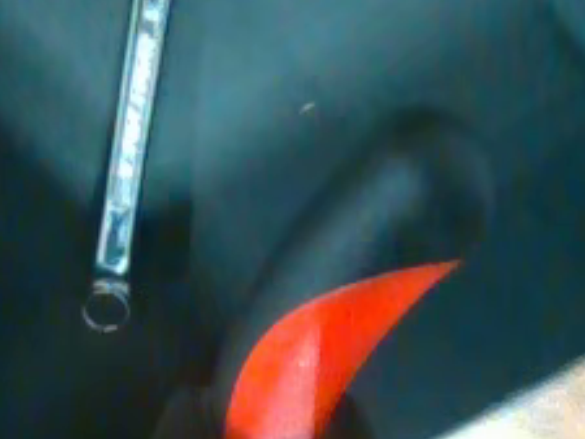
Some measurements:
the surface at (3, 81) to the surface at (315, 323) straight line: 172 millimetres
the surface at (315, 323)/the surface at (152, 422) farther from lens: the surface at (152, 422)
range the surface at (152, 422) to the surface at (456, 331): 103 millimetres
the surface at (464, 422)/the surface at (3, 81) farther from lens: the surface at (3, 81)
